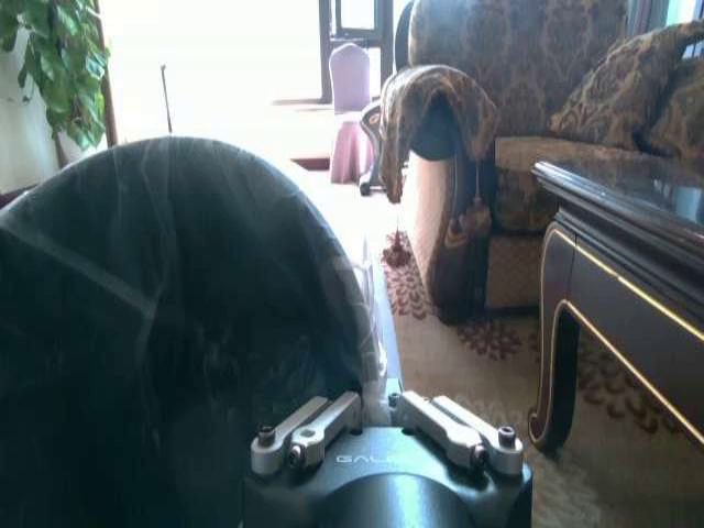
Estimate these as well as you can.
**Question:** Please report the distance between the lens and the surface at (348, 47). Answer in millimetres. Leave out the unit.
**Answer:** 3438

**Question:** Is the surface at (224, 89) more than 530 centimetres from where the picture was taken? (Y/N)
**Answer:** N

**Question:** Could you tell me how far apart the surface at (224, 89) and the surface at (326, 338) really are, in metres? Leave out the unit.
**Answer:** 3.776

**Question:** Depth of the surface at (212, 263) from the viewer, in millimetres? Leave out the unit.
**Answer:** 211

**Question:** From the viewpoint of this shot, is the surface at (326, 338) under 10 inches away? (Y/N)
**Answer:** Y

